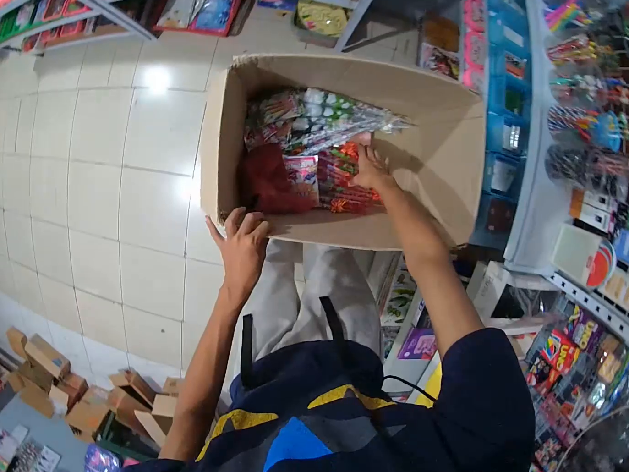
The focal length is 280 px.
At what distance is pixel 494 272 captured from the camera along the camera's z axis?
0.61 m

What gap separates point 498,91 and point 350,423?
31.94 inches

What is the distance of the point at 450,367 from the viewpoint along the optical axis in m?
0.23

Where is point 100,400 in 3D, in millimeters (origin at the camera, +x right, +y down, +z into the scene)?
(-1475, 1175, 1296)

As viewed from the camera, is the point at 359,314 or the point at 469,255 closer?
the point at 359,314

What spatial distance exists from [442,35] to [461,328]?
1.25 m

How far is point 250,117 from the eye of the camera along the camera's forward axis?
63.1 cm

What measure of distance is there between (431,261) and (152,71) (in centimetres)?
134.4

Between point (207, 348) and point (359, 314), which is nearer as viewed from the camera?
point (207, 348)

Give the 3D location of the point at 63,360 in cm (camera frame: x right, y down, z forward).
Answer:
(-182.0, 92.7, 129.7)

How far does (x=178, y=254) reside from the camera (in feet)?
4.12

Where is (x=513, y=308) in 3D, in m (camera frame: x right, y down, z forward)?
(0.475, 0.168, 0.531)

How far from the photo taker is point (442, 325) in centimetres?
28.1

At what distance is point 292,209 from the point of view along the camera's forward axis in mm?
628

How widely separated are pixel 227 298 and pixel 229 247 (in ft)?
0.28

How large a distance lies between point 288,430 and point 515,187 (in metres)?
0.83

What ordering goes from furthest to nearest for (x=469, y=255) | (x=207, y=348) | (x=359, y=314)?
(x=469, y=255) > (x=359, y=314) > (x=207, y=348)

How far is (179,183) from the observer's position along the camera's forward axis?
116.6cm

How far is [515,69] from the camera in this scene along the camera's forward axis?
1.858ft

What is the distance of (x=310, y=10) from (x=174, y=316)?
161.5 centimetres

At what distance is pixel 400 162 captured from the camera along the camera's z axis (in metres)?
0.79

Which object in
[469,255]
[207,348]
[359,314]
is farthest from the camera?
[469,255]
